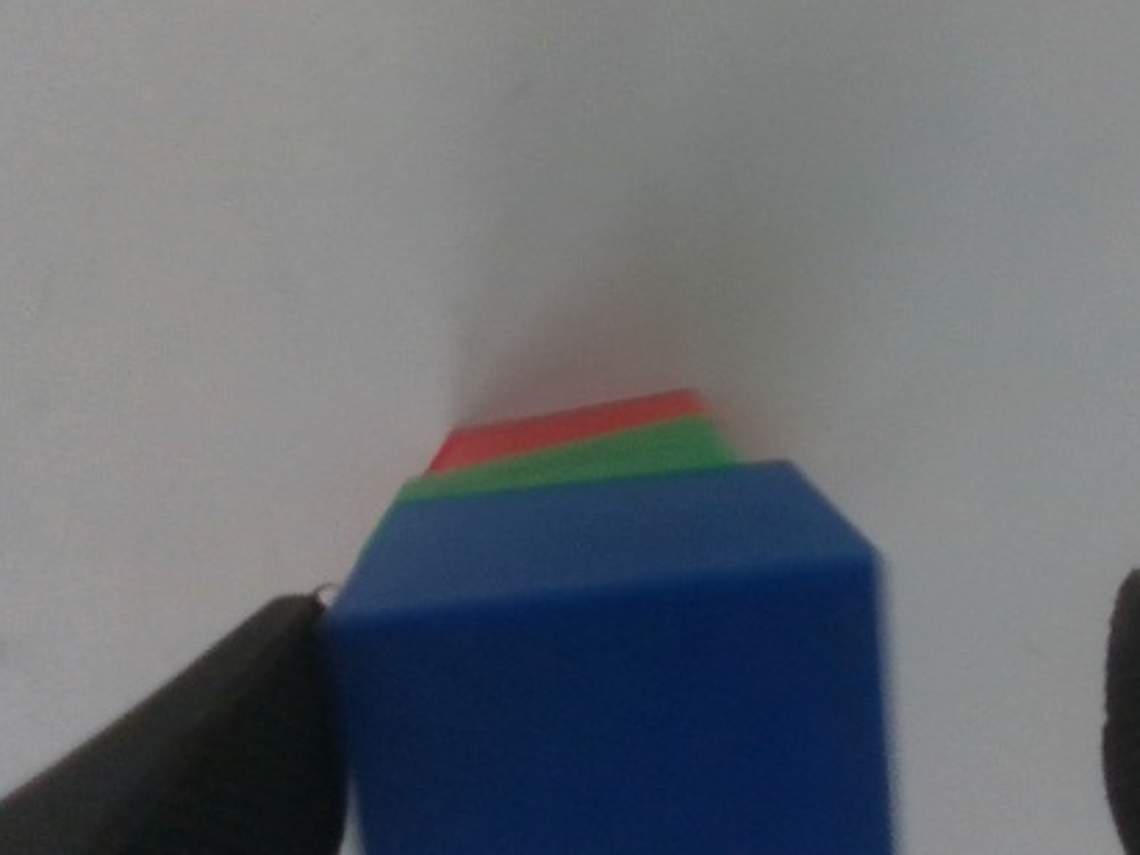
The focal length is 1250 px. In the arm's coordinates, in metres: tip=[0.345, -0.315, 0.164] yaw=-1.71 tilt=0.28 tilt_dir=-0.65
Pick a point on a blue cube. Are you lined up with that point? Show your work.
Blue cube: pixel (614, 673)
Spot straight below the gripper: (712, 659)
Error right in the picture ≈ -0.010 m
Error up in the picture ≈ 0.000 m
Picture right, in the arm's axes = (cos(yaw), sin(yaw)) = (cos(-1.71), sin(-1.71)) = (-0.139, -0.990)
Picture up, in the arm's axes = (-sin(yaw), cos(yaw)) = (0.990, -0.139)
Move = error right · picture right + error up · picture up = -0.010 · (-0.139, -0.990) + 0.000 · (0.990, -0.139) = (0.001, 0.010) m
New position = tip + move = (0.345, -0.315) + (0.001, 0.010) = (0.346, -0.305) m
Distance to move = √(0.001² + 0.010²) = 0.010 m
Lined up (within 0.02 m)? 0.010 < 0.02, so yes
